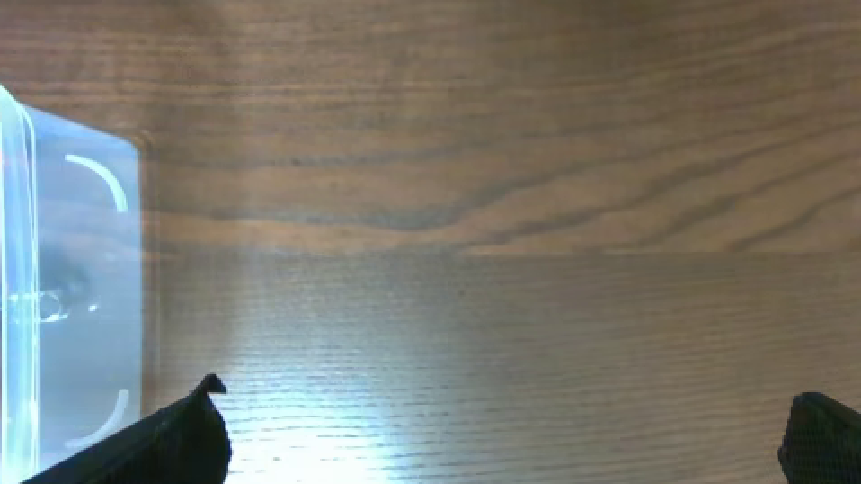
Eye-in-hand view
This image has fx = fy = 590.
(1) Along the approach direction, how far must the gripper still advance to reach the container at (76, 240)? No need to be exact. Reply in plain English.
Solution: That'd be 187 mm.
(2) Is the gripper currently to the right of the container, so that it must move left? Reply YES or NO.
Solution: YES.
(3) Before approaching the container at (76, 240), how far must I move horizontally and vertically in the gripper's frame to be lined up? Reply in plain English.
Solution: Go 213 mm left and 55 mm down.
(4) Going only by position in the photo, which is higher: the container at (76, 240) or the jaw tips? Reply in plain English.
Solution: The container at (76, 240) is higher in the photo.
